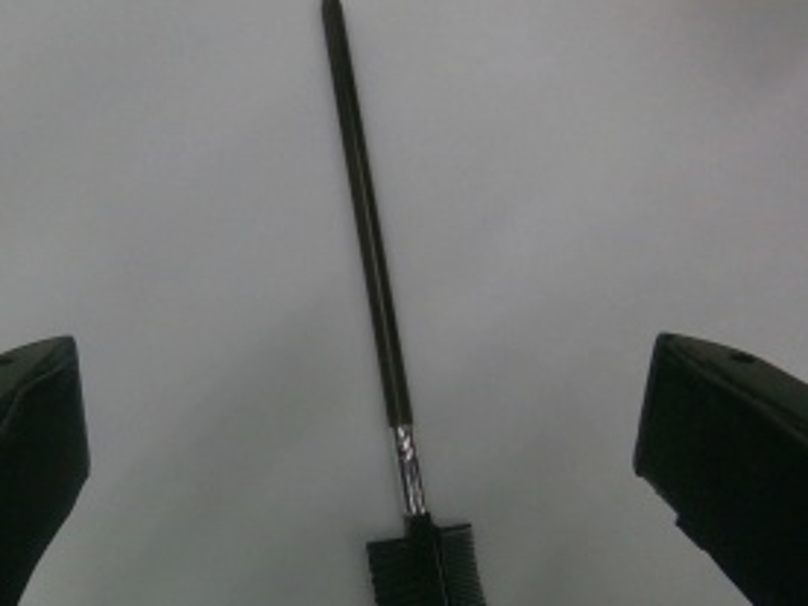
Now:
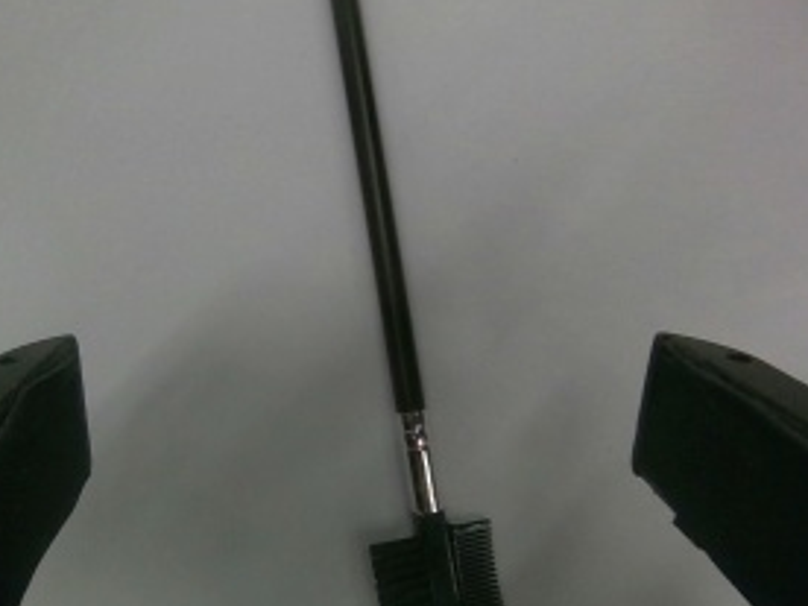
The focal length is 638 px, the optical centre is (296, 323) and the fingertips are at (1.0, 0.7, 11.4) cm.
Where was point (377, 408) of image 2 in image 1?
[370, 421]
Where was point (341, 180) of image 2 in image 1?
[340, 224]
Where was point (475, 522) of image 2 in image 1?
[459, 526]
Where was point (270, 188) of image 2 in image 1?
[282, 231]
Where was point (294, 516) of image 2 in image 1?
[298, 516]
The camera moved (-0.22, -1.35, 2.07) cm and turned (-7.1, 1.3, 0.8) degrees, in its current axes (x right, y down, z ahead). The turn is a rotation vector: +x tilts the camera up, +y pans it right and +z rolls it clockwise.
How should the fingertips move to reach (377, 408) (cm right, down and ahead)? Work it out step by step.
Match in image 1: (370, 421)
Lens distortion: small
Without the rotation = (370, 421) rotated by (7.1, -1.3, -0.8) degrees = (355, 340)
Shift in y = 340 - 408 = -68 px
Pixels from centre = 340 - 323 = 17 px
Depth = (focal length × move down - pixels from centre × move ahead) / shift = (638 × (-1.35) - 17 × 2.07) / (-68) = (-861.3 - 35.19) / (-68) = -896.49 / (-68) = 13.2 cm
Right of the camera = (x - centre x) × depth / focal length = (377 - 296) × 13.2 / 638 = 1.7 cm
Down from the camera = (y - centre y) × depth / focal length = (408 - 323) × 13.2 / 638 = 1.8 cm
From the fingertips = (right, down, depth) - fingertips = (1.7, 1.8, 13.2) - (1.0, 0.7, 11.4) = (0.7, 1.1, 1.8) cm
Between the fingers? maybe
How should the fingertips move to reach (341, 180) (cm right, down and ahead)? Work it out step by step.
Match in image 1: (340, 224)
Lens distortion: small
Without the rotation = (340, 224) rotated by (7.1, -1.3, -0.8) degrees = (324, 141)
Shift in y = 141 - 180 = -39 px
Pixels from centre = 141 - 323 = -182 px
Depth = (focal length × move down - pixels from centre × move ahead) / shift = (638 × (-1.35) - (-182) × 2.07) / (-39) = (-861.3 - (-376.74)) / (-39) = -484.56 / (-39) = 12.4 cm
Right of the camera = (x - centre x) × depth / focal length = (341 - 296) × 12.4 / 638 = 0.9 cm
Down from the camera = (y - centre y) × depth / focal length = (180 - 323) × 12.4 / 638 = -2.8 cm
From the fingertips = (right, down, depth) - fingertips = (0.9, -2.8, 12.4) - (1.0, 0.7, 11.4) = (-0.1, -3.5, 1.0) cm
Between the fingers? no
